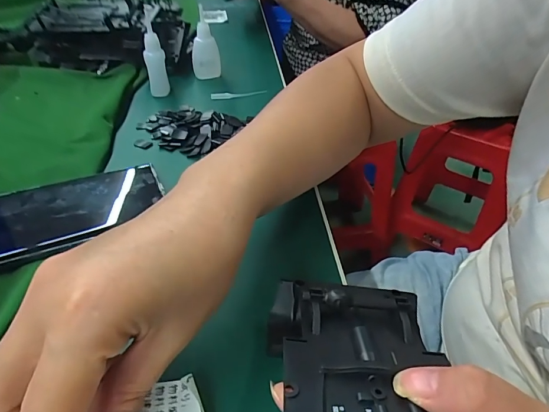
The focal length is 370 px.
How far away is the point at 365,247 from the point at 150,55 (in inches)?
36.12

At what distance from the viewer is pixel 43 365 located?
11.0 cm

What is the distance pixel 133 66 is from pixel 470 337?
46.9 cm

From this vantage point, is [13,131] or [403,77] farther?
[13,131]

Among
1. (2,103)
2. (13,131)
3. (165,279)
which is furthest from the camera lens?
(2,103)

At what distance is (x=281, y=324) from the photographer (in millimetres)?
187

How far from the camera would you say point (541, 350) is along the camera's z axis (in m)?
0.208

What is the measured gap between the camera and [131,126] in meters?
0.371

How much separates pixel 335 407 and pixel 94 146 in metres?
0.288

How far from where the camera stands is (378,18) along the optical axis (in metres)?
0.637

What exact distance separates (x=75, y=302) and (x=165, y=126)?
10.89 inches

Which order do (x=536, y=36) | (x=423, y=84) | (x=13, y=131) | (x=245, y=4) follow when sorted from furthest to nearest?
(x=245, y=4) > (x=13, y=131) > (x=423, y=84) > (x=536, y=36)

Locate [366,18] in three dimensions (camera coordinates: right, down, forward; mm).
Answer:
(159, -324, 646)

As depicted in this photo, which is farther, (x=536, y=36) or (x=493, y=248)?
(x=493, y=248)

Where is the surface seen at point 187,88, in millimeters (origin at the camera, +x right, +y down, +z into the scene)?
(-108, -145, 463)

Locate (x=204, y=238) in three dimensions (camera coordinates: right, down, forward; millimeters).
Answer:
(-27, 12, 144)

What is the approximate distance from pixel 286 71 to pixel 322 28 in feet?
0.726

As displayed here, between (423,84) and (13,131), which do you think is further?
(13,131)

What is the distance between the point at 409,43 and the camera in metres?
0.231

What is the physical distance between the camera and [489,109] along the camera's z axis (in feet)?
0.803

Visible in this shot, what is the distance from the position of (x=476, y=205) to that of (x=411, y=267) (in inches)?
46.54

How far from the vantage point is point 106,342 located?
11.3cm

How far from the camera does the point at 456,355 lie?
0.311 m
